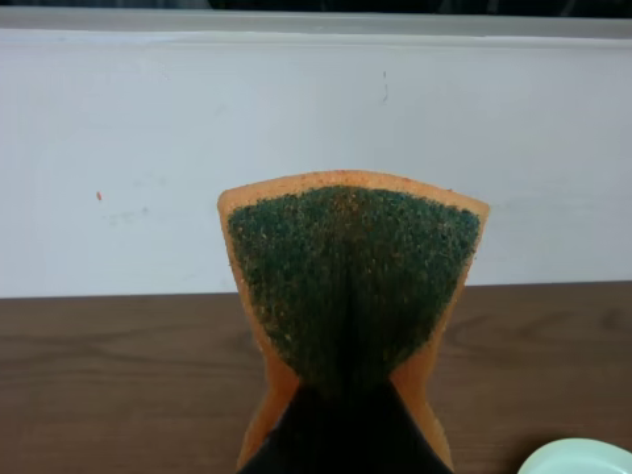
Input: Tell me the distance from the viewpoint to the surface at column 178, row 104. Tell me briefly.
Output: Maybe 0.494 meters.
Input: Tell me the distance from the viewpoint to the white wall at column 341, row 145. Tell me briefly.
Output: Maybe 0.521 meters.
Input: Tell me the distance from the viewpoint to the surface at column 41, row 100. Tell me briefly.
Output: Maybe 0.492 meters.
